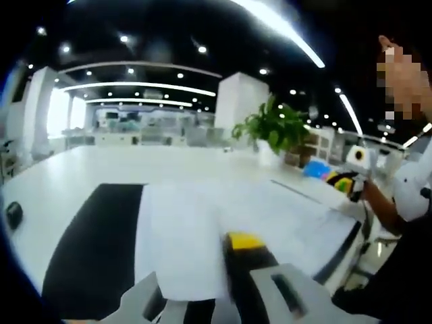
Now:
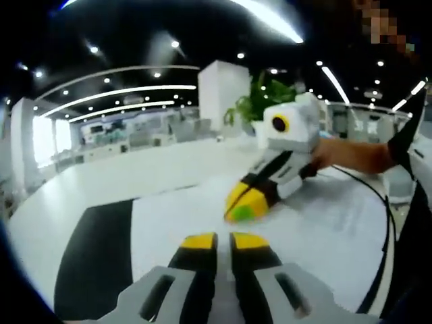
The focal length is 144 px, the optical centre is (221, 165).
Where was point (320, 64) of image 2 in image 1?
[338, 91]
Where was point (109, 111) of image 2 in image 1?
[127, 101]
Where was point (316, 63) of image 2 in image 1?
[335, 90]
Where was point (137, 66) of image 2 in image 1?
[162, 63]
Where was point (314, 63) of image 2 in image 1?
[332, 90]
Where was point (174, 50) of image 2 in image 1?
[200, 55]
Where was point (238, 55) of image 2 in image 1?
[261, 71]
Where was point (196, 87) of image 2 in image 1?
[215, 94]
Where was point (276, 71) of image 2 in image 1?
[295, 92]
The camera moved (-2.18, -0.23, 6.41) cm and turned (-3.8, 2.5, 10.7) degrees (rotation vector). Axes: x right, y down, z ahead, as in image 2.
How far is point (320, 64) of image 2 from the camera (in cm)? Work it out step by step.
Match in image 1: (338, 91)
Lens distortion: too large to triangulate
Estimated depth ≈ 234.4 cm
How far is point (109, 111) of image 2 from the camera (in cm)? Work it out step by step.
Match in image 1: (127, 101)
Lens distortion: too large to triangulate
Estimated depth ≈ 360.5 cm
